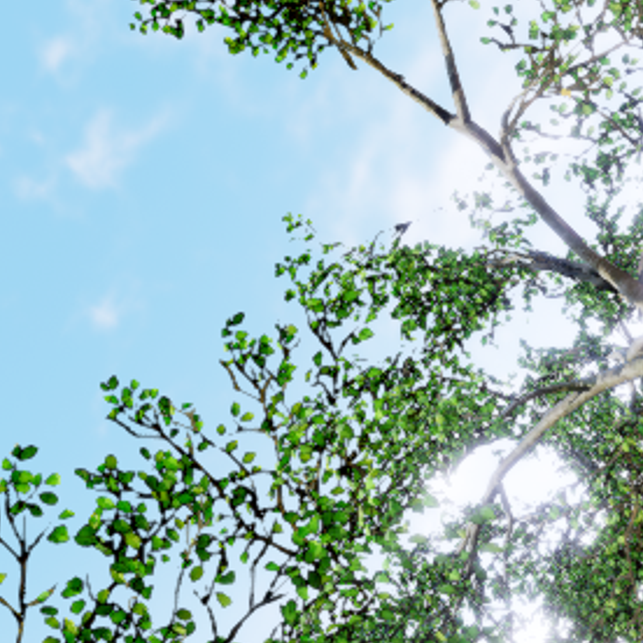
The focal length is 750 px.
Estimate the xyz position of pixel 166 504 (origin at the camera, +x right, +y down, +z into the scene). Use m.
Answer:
(-1.11, 1.28, 5.00)

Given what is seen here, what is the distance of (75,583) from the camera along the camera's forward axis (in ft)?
15.1

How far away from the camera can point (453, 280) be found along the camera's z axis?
36.6 ft

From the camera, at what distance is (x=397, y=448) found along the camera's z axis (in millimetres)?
11381

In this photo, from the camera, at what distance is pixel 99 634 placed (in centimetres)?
477

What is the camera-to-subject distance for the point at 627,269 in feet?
58.1

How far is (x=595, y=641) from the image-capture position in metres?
10.8

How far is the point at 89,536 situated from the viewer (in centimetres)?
478

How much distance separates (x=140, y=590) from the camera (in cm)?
452

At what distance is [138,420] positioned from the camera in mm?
7166
